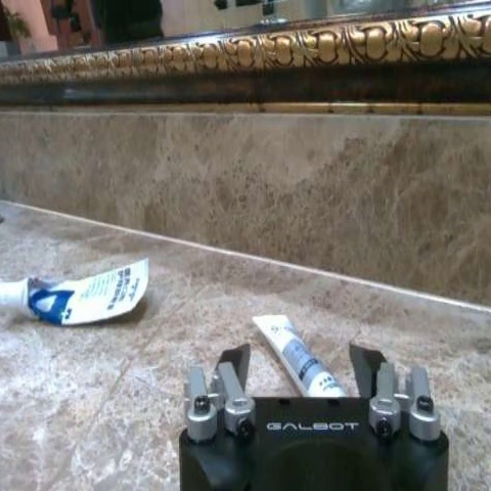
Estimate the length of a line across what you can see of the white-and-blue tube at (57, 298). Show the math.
Real size ≈ 14.6 cm
Endpoints: (1, 307), (147, 286)
Size in pixels = √((147 - 1)² + (307 - 286)²) = 148 px
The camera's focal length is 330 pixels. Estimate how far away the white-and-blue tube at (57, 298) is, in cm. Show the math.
Depth = focal length × real size / size in pixels = 330 × 14.6 / 148 = 32.6 cm
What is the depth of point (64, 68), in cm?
41.2
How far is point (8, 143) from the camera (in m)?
0.550
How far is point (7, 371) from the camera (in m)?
0.289
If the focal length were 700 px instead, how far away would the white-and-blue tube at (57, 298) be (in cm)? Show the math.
Depth = focal length × real size / size in pixels = 700 × 14.6 / 148 = 69.1 cm
